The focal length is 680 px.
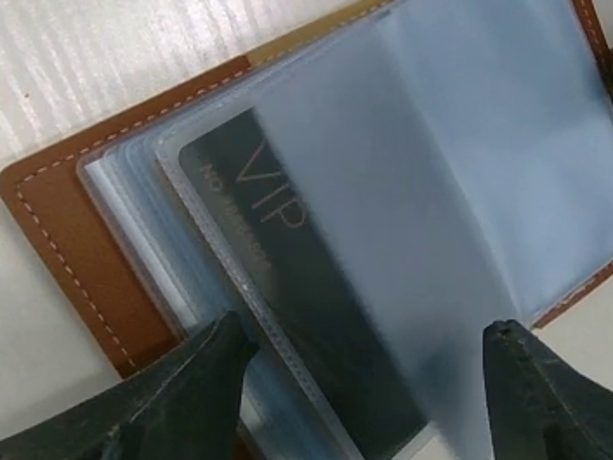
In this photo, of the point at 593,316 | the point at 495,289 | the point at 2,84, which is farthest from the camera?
the point at 593,316

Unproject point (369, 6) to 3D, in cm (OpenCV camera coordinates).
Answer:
(1.6, -5.6, 17.0)

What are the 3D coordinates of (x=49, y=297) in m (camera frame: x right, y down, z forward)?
(-0.052, 0.014, 0.148)

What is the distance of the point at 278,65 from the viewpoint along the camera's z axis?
156 millimetres

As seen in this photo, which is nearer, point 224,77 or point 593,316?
point 224,77

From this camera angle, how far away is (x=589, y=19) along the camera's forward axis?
0.19 metres

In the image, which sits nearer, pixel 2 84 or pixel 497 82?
pixel 2 84

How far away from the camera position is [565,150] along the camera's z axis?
0.18 m

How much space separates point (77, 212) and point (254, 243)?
36 mm

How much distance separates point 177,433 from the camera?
0.10 m

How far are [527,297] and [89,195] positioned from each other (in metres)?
0.11

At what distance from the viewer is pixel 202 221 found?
146mm

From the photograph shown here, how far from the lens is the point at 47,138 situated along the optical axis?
0.481ft

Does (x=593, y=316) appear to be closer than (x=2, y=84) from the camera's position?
No

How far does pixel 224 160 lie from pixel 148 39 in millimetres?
32

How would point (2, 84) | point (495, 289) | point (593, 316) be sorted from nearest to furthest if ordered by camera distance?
point (2, 84), point (495, 289), point (593, 316)

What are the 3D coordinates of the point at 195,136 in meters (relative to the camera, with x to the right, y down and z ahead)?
(-0.022, -0.019, 0.144)

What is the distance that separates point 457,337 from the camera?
0.16 meters

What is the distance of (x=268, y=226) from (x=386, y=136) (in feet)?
0.11

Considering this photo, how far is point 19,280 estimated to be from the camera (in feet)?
0.48

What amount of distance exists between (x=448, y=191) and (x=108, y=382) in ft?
0.29

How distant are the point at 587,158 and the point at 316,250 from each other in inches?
3.41

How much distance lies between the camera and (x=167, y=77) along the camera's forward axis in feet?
0.51
